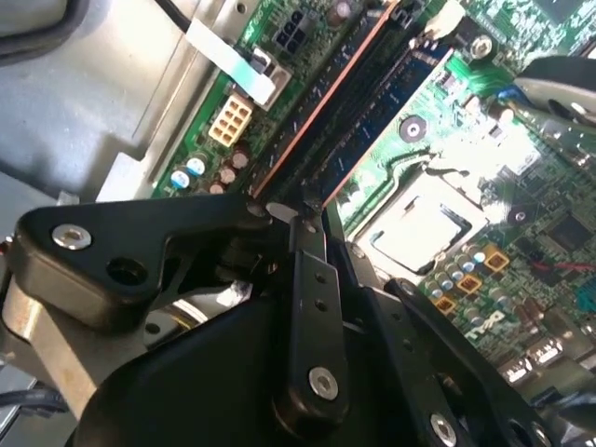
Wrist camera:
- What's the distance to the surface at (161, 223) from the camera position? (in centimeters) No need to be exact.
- 9 centimeters
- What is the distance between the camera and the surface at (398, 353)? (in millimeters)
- 77 millimeters
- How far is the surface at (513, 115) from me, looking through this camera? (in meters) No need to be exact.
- 0.15 meters
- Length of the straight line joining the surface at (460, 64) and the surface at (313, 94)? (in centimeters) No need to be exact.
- 6 centimeters
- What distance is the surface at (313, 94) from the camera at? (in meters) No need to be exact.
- 0.14 meters
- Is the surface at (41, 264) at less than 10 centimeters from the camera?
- Yes
